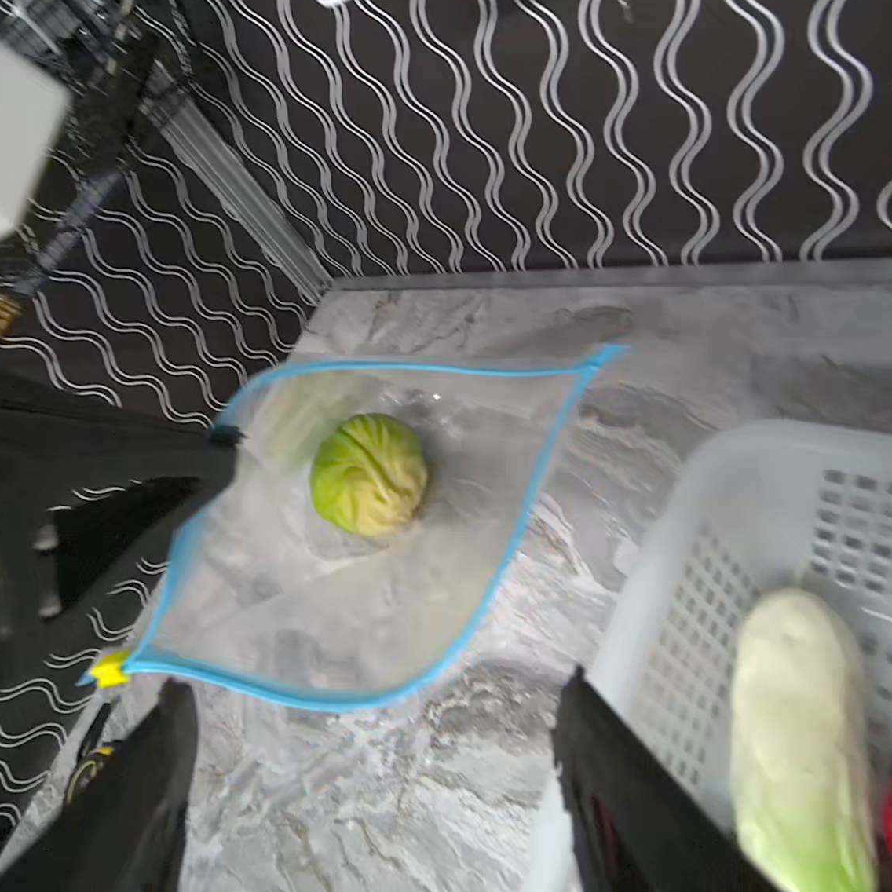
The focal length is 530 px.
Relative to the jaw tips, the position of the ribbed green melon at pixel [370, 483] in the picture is higher.
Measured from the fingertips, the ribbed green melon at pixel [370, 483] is 31.4 cm away.
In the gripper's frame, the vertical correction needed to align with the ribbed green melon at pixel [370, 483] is 14.4 cm down.
